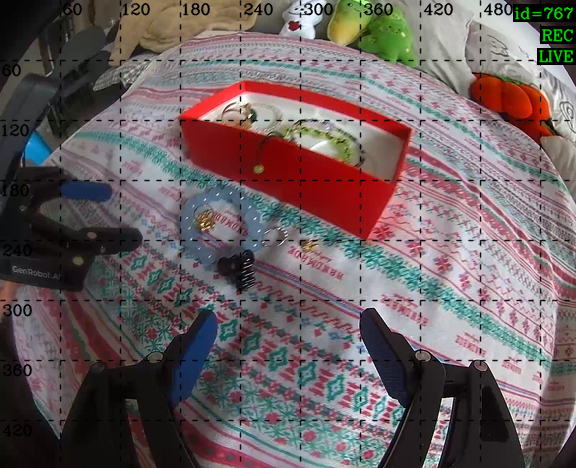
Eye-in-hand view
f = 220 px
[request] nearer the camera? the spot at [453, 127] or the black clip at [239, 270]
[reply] The black clip at [239, 270]
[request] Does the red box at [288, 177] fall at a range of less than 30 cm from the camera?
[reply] Yes
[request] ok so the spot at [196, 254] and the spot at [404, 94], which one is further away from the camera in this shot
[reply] The spot at [404, 94]
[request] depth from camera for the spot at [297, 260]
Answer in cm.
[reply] About 14.8 cm
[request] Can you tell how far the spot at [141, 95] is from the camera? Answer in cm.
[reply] About 25.6 cm
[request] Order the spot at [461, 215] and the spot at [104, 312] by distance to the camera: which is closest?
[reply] The spot at [104, 312]
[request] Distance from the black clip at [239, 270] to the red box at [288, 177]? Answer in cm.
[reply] About 7.1 cm
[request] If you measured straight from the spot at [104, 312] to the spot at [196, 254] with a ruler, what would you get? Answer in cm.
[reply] About 8.6 cm
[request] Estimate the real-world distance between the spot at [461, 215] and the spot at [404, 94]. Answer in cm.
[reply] About 25.0 cm
